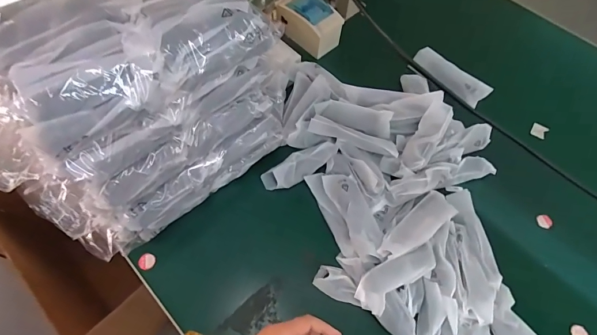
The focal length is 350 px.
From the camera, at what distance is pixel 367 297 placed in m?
0.482

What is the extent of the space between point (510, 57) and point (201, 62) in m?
0.631

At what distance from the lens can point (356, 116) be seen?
61.5cm

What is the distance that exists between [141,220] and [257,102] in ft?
0.743

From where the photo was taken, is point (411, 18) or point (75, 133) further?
point (411, 18)

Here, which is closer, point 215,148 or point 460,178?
point 215,148

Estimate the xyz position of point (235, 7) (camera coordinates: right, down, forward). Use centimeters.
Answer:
(-6.9, -17.4, 38.1)

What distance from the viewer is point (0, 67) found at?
309 mm

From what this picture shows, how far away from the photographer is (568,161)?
0.654 metres

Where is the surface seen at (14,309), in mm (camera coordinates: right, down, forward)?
(-1286, 645, 1585)

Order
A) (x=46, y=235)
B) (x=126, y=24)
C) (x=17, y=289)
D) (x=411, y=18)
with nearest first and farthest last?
(x=126, y=24), (x=411, y=18), (x=46, y=235), (x=17, y=289)

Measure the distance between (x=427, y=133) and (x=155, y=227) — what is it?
471mm

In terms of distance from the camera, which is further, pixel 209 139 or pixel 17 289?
pixel 17 289

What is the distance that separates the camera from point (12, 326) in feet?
5.244

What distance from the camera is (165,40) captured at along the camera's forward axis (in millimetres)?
345

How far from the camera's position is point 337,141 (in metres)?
0.612

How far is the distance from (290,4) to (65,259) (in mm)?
1057

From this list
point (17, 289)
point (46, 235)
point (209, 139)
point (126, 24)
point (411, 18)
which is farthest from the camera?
point (17, 289)

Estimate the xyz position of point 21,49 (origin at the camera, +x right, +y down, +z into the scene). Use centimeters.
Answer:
(-24.7, -10.5, 31.3)

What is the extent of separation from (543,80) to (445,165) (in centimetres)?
33.6

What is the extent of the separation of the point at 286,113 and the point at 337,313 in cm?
39.2

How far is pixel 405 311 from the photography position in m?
0.474

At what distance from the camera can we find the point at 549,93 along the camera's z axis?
693 mm
